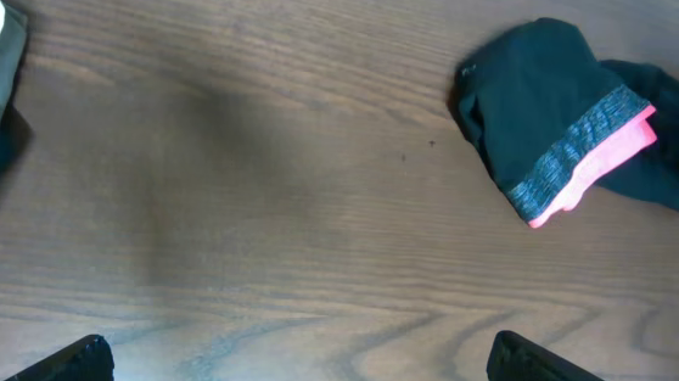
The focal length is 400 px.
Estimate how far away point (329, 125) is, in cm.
35.6
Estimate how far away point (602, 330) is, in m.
0.398
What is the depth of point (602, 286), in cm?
41.0
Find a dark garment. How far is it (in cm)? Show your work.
Location: (542, 104)
Edge pixels: (479, 50), (582, 157)
Size in pixels = sqrt((582 - 479)**2 + (157 - 50)**2) = 149 px
True size ~ 15.2 cm
Depth = focal length * true size / size in pixels = 400 * 15.2 / 149 = 40.8 cm
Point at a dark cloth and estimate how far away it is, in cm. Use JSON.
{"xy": [645, 180], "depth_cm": 45.5}
